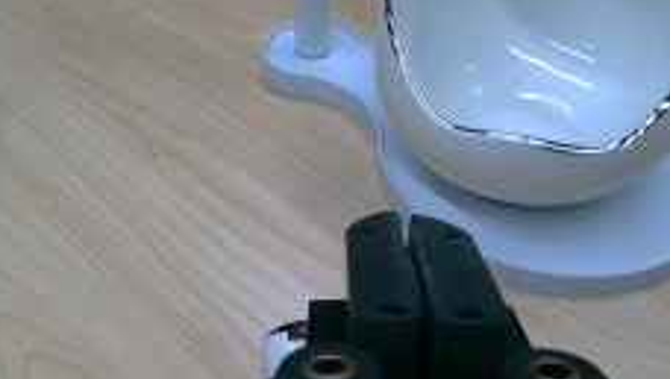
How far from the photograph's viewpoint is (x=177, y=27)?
0.420m

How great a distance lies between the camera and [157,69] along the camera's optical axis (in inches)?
15.36

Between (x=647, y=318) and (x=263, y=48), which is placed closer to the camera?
(x=647, y=318)

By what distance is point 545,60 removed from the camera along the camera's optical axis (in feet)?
1.021

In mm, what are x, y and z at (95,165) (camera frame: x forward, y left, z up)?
(332, 122, 12)

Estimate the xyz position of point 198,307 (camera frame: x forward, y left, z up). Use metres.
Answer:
(0.268, 0.058, -0.050)

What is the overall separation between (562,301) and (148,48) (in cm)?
28.6

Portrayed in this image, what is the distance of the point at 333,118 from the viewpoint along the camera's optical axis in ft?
1.156

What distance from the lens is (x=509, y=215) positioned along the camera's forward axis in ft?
0.922

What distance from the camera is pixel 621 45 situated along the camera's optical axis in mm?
294

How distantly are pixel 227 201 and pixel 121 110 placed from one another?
0.097 metres

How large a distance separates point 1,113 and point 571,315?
12.49 inches

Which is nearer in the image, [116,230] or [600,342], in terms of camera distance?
[600,342]

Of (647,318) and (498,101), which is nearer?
(647,318)

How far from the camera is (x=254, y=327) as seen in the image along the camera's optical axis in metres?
0.260

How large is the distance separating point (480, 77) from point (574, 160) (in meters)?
0.088

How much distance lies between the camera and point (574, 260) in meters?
0.262

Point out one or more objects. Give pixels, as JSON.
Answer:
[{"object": "white scrap", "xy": [277, 348]}]
